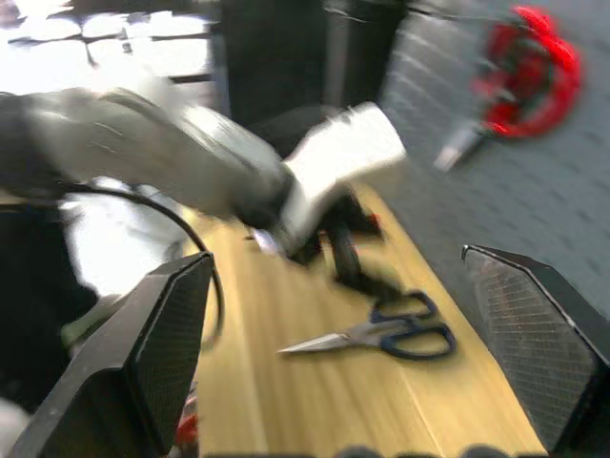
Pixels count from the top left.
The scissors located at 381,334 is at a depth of 37.4cm.
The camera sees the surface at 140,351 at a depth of 6.3cm.
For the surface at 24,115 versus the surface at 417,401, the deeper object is the surface at 417,401.
